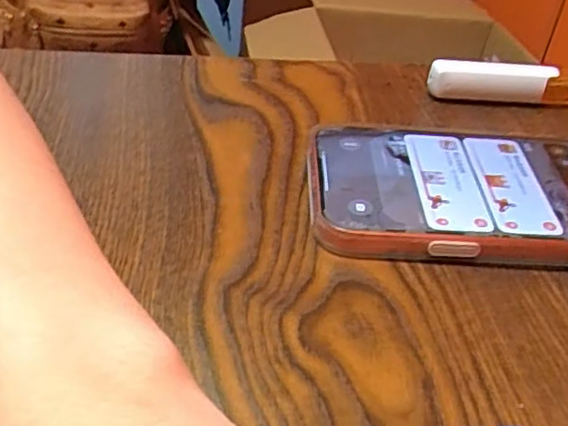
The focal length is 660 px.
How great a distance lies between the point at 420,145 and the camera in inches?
11.73

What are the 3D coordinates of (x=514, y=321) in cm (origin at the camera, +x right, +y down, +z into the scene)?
(8.2, 3.8, 22.9)

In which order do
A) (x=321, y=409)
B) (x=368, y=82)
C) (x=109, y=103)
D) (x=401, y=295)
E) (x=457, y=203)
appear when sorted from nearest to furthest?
(x=321, y=409) → (x=401, y=295) → (x=457, y=203) → (x=109, y=103) → (x=368, y=82)

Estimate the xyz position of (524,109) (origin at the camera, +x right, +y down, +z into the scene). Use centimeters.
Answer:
(13.3, -5.8, 35.9)

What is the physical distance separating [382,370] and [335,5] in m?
0.824

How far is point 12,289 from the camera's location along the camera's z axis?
16.4 centimetres

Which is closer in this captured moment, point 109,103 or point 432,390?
point 432,390

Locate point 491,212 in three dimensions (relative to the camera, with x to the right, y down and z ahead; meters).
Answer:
(0.083, 0.000, 0.259)

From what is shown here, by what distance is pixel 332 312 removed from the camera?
0.740 ft

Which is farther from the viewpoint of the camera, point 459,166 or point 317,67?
point 317,67

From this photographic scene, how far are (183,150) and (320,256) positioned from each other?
8.7 centimetres

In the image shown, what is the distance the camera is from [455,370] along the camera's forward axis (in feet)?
0.691

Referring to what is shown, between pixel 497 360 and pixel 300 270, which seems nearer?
pixel 497 360

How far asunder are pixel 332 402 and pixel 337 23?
0.851 meters

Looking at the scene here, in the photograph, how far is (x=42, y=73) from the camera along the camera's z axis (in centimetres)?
33.8

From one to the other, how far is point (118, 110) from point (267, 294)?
0.448 feet

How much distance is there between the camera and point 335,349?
0.700 ft

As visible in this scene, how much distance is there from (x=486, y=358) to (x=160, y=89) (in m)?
0.208

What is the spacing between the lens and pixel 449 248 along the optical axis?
0.808 feet

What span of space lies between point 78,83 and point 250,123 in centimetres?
9.1

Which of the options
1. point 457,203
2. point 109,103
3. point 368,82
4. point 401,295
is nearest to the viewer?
point 401,295

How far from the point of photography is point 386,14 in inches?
37.44

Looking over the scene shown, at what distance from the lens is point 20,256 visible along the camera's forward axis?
17.3 cm
